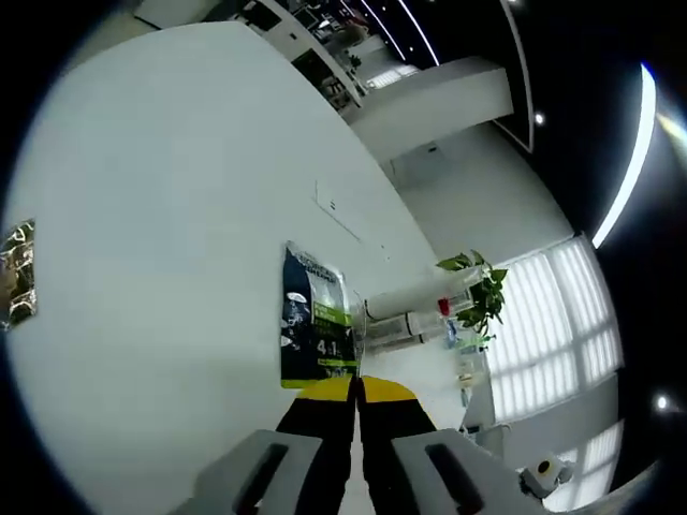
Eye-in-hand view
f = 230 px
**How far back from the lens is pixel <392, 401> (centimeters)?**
about 8.1 cm

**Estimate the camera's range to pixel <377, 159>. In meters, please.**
about 2.739 m

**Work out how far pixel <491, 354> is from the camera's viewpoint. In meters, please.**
about 1.850 m

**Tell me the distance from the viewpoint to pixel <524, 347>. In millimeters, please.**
about 1683 mm

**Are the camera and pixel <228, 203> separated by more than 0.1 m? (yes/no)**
yes

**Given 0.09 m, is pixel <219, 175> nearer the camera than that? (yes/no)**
no

